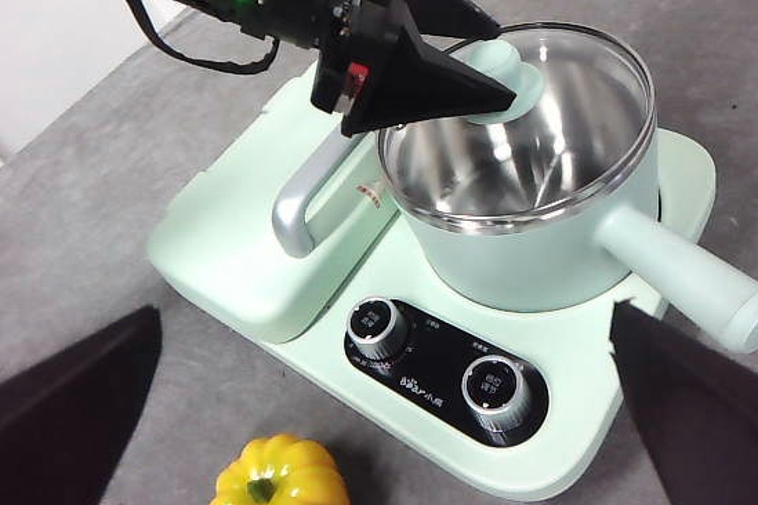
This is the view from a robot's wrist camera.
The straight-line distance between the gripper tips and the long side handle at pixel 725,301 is 20.1 centimetres.
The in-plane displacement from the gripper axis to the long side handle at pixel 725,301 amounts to 14.2 centimetres to the right and 7.3 centimetres down.
